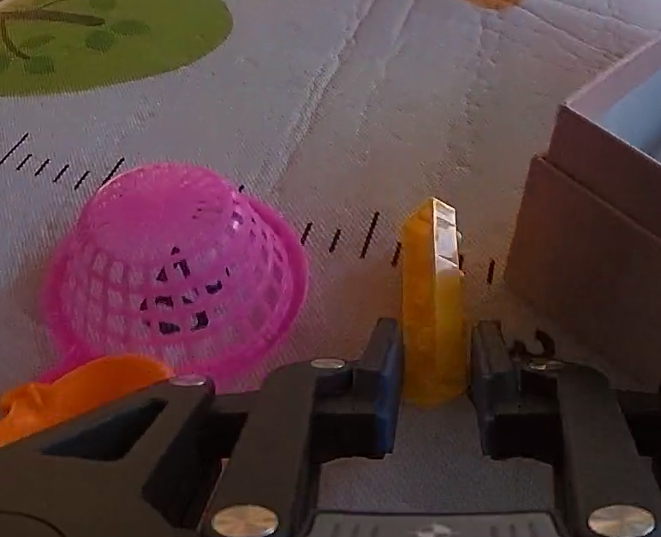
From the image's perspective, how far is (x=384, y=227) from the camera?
0.691ft

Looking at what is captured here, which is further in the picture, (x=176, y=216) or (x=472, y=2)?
(x=472, y=2)

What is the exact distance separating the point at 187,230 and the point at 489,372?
4.26 inches

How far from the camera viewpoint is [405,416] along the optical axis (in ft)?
0.552

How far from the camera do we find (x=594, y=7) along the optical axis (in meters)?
0.298

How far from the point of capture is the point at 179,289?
185 millimetres

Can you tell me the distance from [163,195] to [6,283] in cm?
7.2

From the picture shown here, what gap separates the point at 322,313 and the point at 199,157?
85mm

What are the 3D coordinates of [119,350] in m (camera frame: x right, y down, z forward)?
(-0.063, 0.025, 0.182)

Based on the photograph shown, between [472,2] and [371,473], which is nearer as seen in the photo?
[371,473]

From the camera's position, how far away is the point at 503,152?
232mm

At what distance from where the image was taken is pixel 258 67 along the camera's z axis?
27.2cm

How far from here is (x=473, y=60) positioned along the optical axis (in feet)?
0.889

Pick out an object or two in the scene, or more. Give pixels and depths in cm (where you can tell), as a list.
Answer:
- yellow block [431,301]
- ruler-print mat [340,50]: 27.8 cm

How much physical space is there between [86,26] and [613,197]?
10.89 inches

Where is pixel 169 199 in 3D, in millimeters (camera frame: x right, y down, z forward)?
(-46, -19, 177)

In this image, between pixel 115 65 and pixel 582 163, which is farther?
pixel 115 65

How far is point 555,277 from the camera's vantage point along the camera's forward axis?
17.0 centimetres
